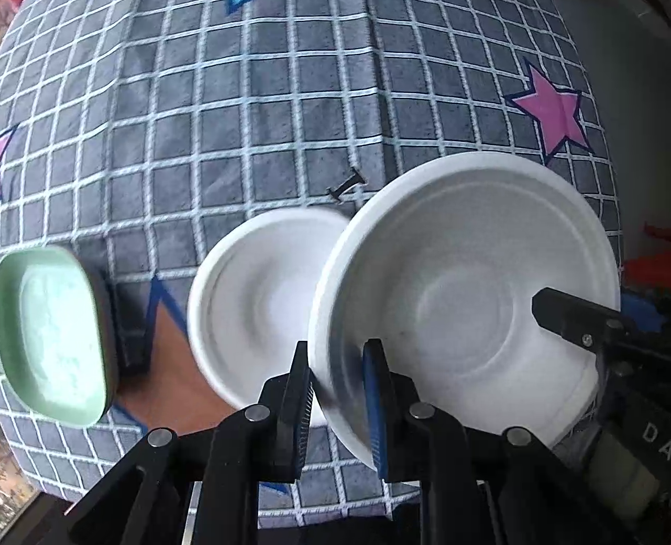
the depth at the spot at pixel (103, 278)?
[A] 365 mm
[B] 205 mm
[B] 205 mm
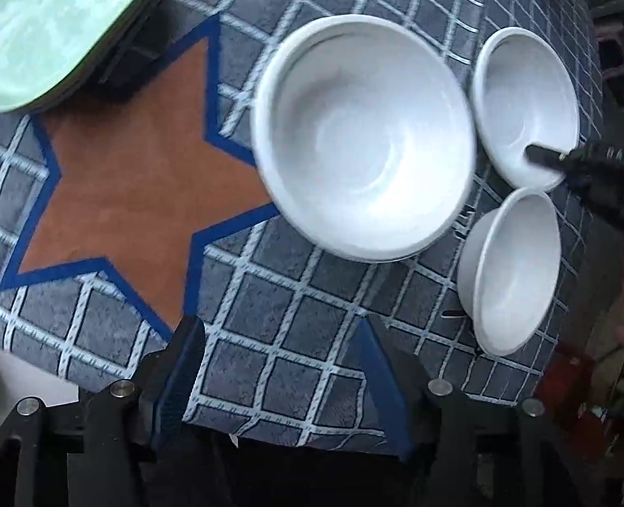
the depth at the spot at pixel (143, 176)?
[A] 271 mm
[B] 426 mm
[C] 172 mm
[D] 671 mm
[C] 172 mm
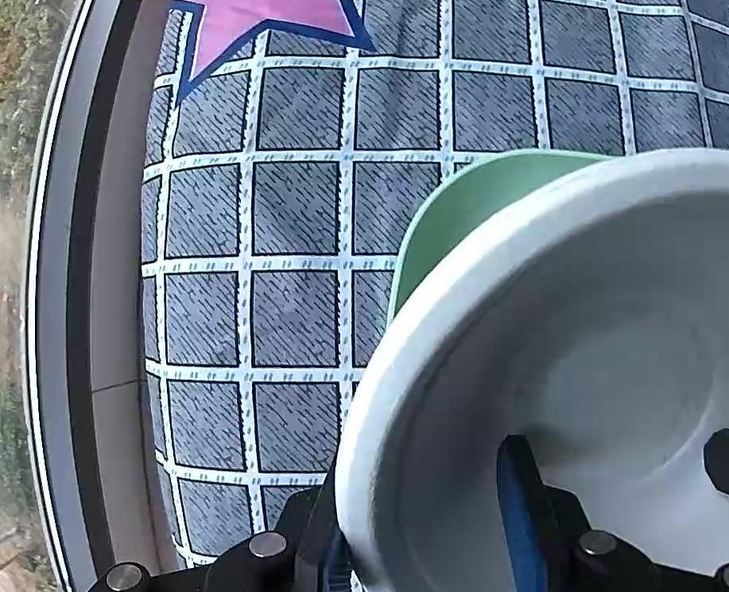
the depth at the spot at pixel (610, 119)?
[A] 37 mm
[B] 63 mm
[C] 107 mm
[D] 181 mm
[D] 181 mm
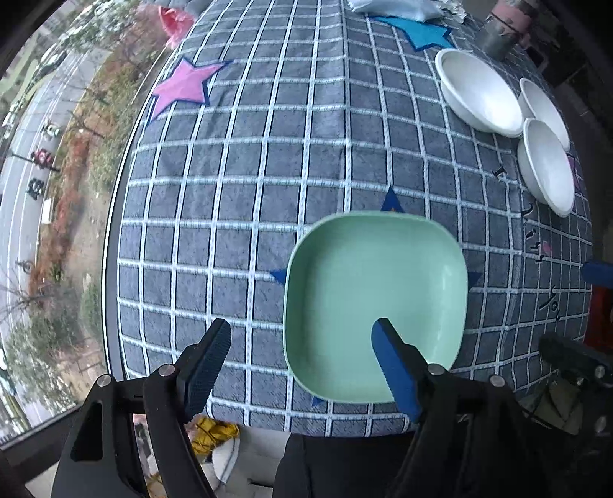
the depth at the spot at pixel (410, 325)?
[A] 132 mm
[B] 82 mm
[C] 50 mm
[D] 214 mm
[D] 214 mm
